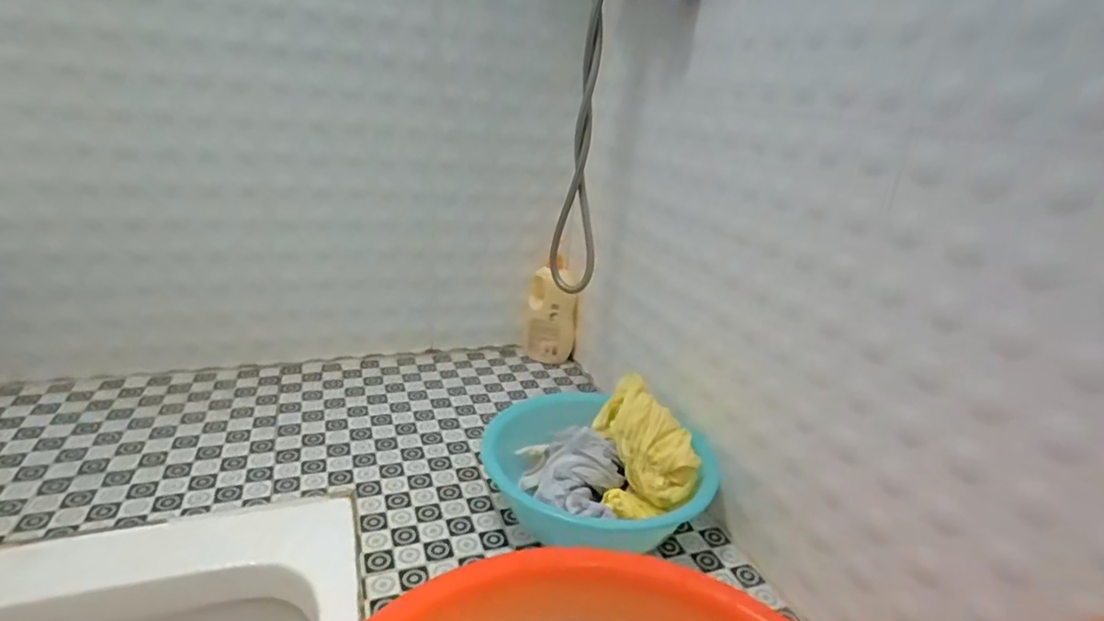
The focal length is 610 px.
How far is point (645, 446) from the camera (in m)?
0.789
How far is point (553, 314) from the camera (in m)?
1.196
